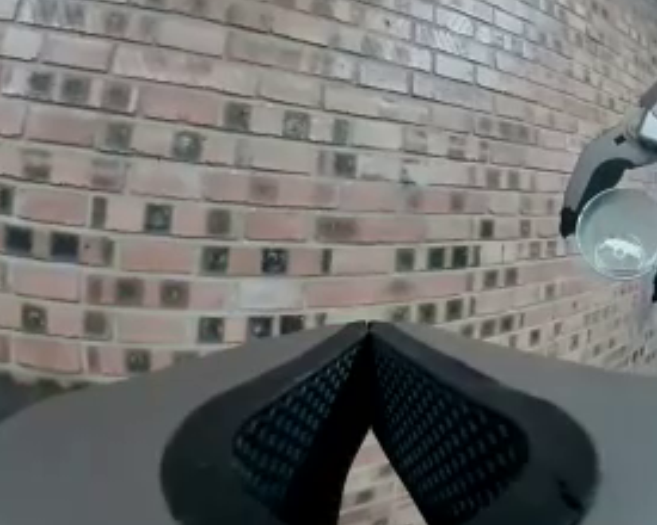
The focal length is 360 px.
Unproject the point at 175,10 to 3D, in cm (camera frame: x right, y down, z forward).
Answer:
(-26.9, -39.2, 47.6)

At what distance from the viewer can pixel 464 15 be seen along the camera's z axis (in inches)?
25.93

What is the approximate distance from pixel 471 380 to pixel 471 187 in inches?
29.70

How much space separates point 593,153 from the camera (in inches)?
9.46

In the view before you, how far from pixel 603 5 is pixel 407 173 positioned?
1.110 m

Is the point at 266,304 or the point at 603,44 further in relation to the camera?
the point at 603,44

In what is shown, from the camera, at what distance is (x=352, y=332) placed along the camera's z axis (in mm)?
113

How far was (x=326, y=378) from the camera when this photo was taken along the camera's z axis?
9.3cm

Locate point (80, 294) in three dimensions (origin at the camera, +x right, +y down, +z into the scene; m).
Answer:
(-0.386, 0.071, 0.539)

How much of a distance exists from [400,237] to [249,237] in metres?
0.289

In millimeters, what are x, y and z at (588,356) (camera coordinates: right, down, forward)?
(831, 367, 1064)

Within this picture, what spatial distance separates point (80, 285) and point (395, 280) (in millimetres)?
549

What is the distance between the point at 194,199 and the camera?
0.566 m

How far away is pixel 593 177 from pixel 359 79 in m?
0.486

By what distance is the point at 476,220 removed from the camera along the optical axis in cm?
77.3

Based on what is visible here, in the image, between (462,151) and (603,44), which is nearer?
(462,151)

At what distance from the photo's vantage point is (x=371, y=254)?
27.33 inches

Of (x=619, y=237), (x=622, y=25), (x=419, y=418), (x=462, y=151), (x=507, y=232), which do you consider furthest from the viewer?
(x=622, y=25)

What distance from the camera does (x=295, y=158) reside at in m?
0.605

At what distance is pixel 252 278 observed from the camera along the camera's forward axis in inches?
24.65

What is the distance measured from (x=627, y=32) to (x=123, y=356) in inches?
72.33

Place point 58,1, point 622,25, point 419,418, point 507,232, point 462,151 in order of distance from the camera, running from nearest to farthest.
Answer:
point 419,418 < point 58,1 < point 462,151 < point 507,232 < point 622,25

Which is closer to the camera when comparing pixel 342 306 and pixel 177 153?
pixel 177 153
